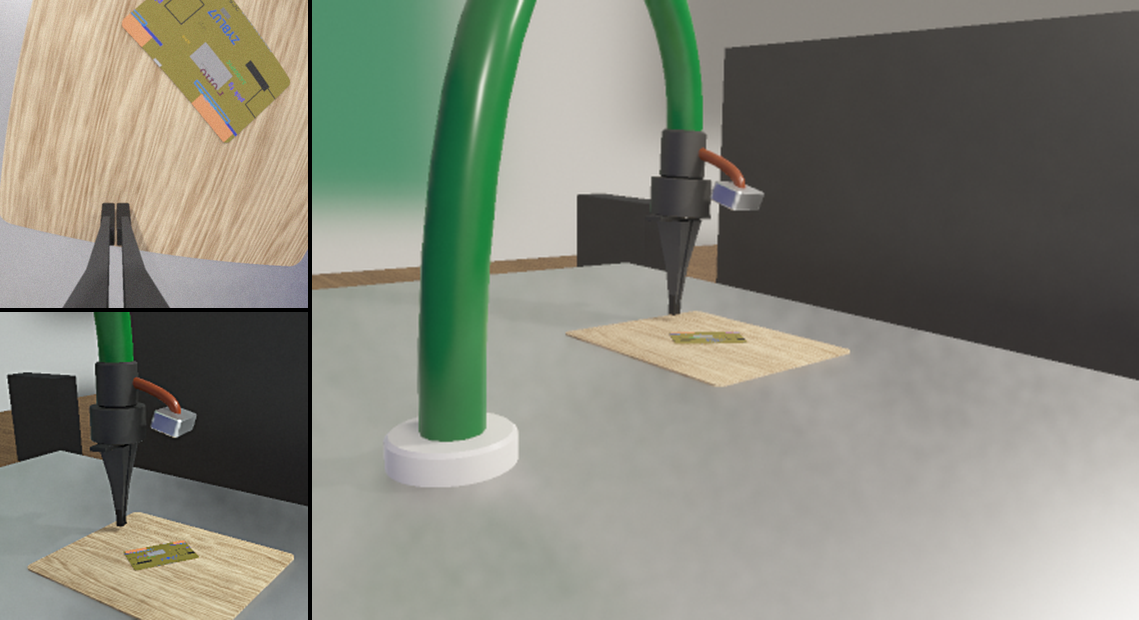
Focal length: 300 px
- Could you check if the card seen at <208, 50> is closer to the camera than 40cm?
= yes
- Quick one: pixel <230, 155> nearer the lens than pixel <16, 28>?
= no
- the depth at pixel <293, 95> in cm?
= 16.3
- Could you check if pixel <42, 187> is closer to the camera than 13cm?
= no
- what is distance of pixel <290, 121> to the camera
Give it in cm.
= 16.8
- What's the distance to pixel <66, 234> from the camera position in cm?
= 17.0
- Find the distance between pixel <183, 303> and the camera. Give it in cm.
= 20.5
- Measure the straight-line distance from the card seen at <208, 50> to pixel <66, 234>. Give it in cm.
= 13.0
